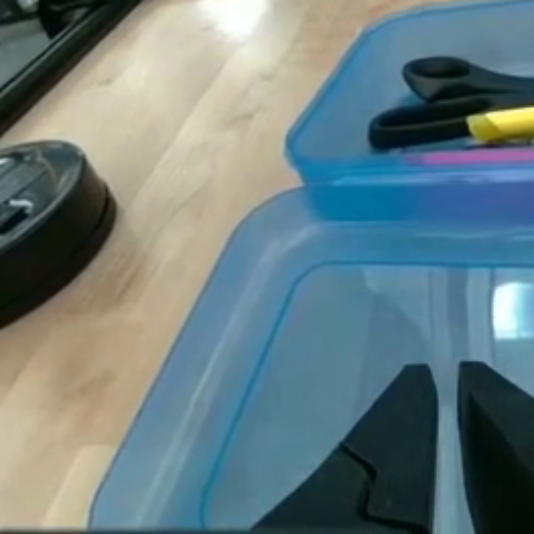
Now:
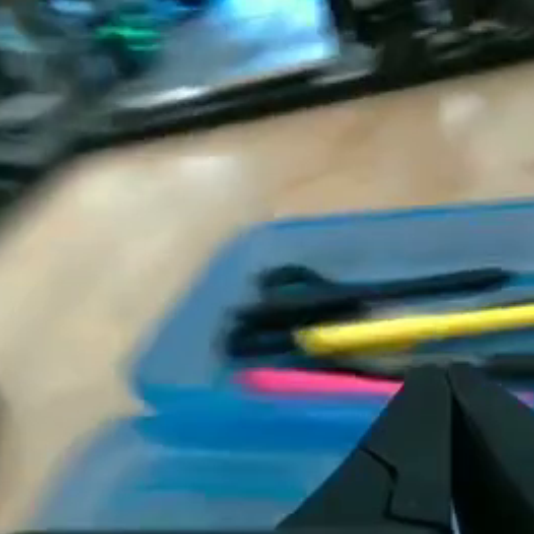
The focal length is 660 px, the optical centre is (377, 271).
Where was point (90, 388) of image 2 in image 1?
[223, 189]
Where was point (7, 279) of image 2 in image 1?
[100, 101]
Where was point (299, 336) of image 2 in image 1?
[464, 122]
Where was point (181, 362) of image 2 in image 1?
[331, 151]
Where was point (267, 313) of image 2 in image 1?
[419, 102]
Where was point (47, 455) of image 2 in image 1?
[191, 250]
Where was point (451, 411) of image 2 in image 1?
on the gripper
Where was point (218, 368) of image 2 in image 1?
[369, 160]
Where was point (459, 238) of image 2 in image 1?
out of view
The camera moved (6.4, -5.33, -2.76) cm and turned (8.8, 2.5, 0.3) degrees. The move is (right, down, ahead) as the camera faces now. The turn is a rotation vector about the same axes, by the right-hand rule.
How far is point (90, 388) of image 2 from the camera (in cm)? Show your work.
In image 1: (223, 189)
Lens distortion: small
Corrected for the turn = (223, 189) rotated by (-8.8, -2.5, -0.3) degrees = (193, 291)
Disparity in x = 193 - 90 = 103 px
Pixels from centre = 193 - 377 = -184 px
Depth = (focal length * move right - pixels from centre * move ahead) / disparity = (660 * 6.4 - (-184) * (-2.76)) / 103 = (4224 - 507.84) / 103 = 3716.16 / 103 = 36.1 cm
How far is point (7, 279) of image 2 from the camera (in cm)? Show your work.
In image 1: (100, 101)
Lens distortion: small
Corrected for the turn = (100, 101) rotated by (-8.8, -2.5, -0.3) degrees = (73, 205)
Disparity in y = 205 - 279 = -74 px
Pixels from centre = 205 - 271 = -66 px
Depth = (focal length * move down - pixels from centre * move ahead) / disparity = (660 * (-5.33) - (-66) * (-2.76)) / (-74) = (-3517.8 - 182.16) / (-74) = -3699.96 / (-74) = 50.0 cm
